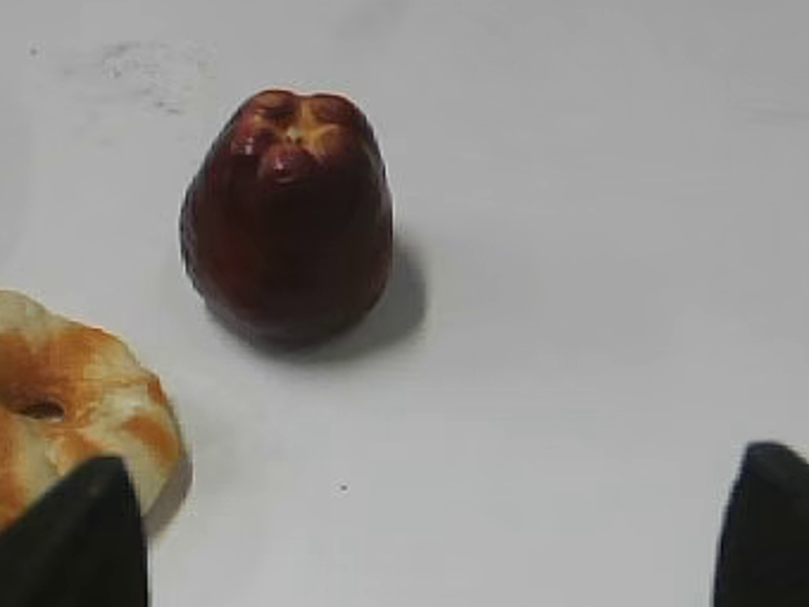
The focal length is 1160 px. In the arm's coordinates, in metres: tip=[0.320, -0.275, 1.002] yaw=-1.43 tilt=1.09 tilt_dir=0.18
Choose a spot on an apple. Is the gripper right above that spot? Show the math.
Apple: at (289, 201)
Spot straight below the gripper: below the picture
Gap right in the picture ≈ -0.051 m
Gap up in the picture ≈ 0.182 m
Picture right, in the arm's axes = (cos(yaw), sin(yaw)) = (cos(-1.43), sin(-1.43)) = (0.140, -0.990)
Picture up, in the arm's axes = (-sin(yaw), cos(yaw)) = (0.990, 0.140)
Move = gap right × picture right + gap up × picture up = -0.051 × (0.140, -0.990) + 0.182 × (0.990, 0.140) = (0.173, 0.076) m
Goal = tip + move = (0.320, -0.275) + (0.173, 0.076) = (0.493, -0.199) m
Length of the move = √(0.173² + 0.076²) = 0.189 m
Lined up (within 0.02 m)? 0.189 ≥ 0.02, so no
